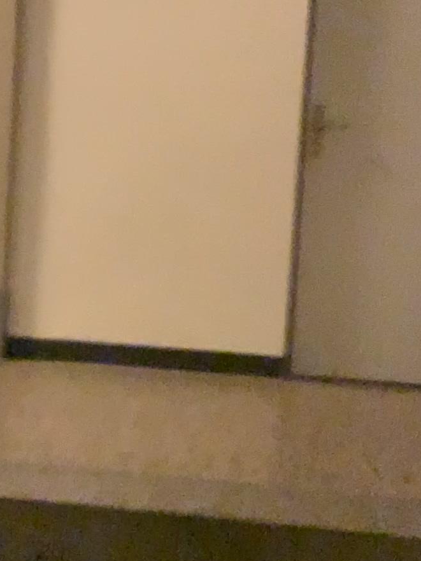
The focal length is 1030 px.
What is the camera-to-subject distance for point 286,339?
164 inches

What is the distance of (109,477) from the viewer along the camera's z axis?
196 cm

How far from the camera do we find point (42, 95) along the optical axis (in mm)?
4181

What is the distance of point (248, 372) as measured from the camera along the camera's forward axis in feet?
13.6

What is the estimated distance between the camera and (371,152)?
165 inches

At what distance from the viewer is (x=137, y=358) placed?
4.18 meters

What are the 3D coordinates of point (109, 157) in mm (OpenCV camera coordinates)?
(-411, -499, 4164)

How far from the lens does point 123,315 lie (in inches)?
163

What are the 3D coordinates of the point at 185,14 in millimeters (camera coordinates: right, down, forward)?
(-101, -1063, 4137)

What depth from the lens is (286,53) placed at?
410 cm

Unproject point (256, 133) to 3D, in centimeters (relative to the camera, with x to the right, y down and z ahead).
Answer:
(18, -58, 412)

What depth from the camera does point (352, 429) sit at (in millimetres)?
2662
